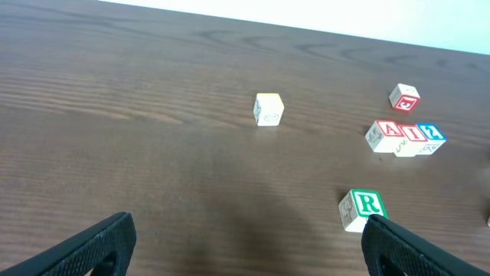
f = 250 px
(1) How much approach distance remains between the fingertips and the cube at x=403, y=96? Answer in mm. No need to be exact.
Solution: roughly 304 mm
(2) How far laterally do the gripper fingers have to travel to be aligned with the cube at x=403, y=96? Answer in mm. No need to be exact.
Solution: right 244 mm
(3) What distance along the pointing axis separates the jaws from the red-and-white block at x=414, y=142? Answer in mm. No need to be exact.
Solution: roughly 206 mm
(4) Which way is the red-and-white block at x=414, y=142, left or right of the gripper jaws?
Solution: right
